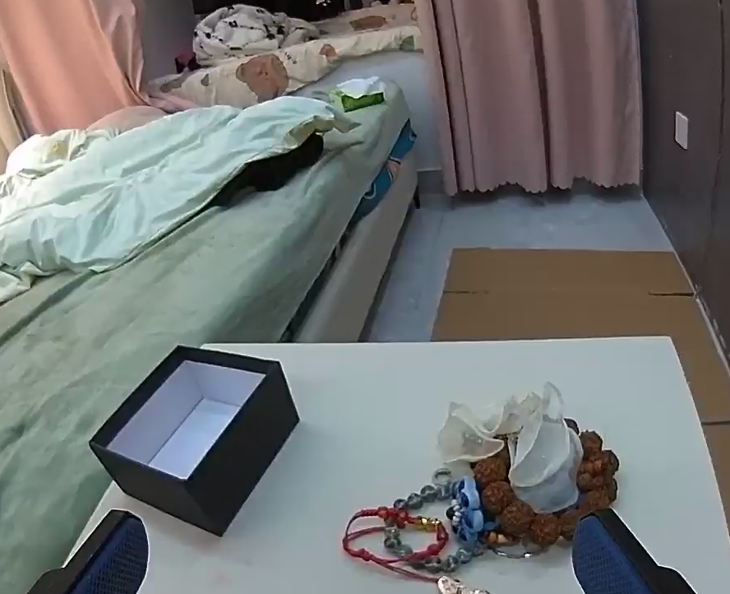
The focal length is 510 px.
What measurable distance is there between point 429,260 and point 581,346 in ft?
3.640

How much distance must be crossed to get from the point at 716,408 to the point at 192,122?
1.460 meters

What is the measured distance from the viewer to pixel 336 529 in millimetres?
291

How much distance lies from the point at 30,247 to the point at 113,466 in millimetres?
706

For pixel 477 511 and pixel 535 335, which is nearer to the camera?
pixel 477 511

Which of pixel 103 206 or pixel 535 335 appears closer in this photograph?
pixel 103 206

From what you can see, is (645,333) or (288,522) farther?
(645,333)

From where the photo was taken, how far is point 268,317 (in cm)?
65.6

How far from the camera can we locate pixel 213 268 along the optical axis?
0.662 metres

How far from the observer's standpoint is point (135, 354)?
512 mm

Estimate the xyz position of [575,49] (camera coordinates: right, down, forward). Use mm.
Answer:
(656, -807, 1380)

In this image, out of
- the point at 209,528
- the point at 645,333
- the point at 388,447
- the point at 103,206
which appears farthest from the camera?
the point at 645,333

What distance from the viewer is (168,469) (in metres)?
0.354

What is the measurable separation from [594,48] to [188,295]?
144.0 cm

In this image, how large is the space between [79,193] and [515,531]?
1302 millimetres

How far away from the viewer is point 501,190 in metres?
1.848

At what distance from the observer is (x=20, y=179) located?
1322 mm

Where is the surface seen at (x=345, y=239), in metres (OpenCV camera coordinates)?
(-0.040, -0.121, 1.064)

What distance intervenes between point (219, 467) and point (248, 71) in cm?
184.4

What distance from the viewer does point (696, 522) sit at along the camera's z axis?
0.756ft

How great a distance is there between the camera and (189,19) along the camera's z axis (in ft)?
7.395

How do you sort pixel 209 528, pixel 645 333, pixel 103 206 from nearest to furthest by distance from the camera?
pixel 209 528 < pixel 103 206 < pixel 645 333

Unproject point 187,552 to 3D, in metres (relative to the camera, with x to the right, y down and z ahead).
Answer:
(-0.118, 0.165, 0.289)
